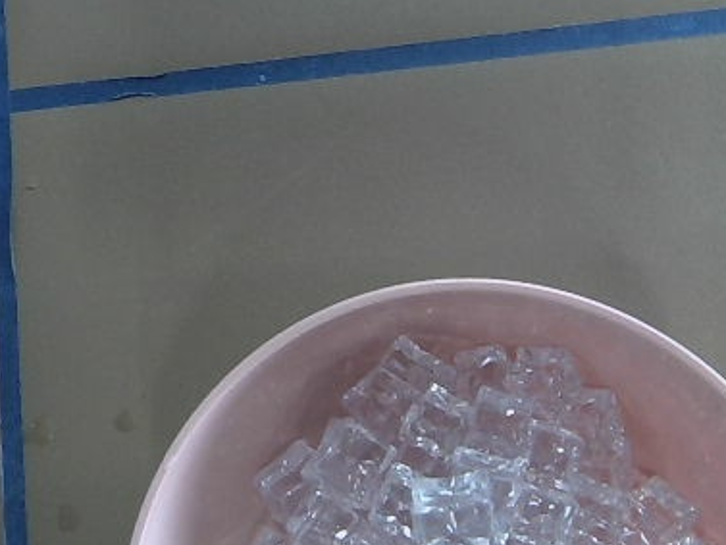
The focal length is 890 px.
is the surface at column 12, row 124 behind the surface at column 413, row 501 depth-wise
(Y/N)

Y.

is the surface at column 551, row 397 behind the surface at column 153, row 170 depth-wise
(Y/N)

N.

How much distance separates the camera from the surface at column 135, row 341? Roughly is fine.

Looks like 363mm.

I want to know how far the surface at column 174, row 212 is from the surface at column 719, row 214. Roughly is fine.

Around 217mm, point to point.

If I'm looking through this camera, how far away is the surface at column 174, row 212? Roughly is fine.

It's about 364mm away.

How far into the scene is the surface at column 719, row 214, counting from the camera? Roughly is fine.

Maybe 356mm.

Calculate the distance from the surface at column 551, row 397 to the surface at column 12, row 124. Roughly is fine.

Roughly 244mm in a straight line.

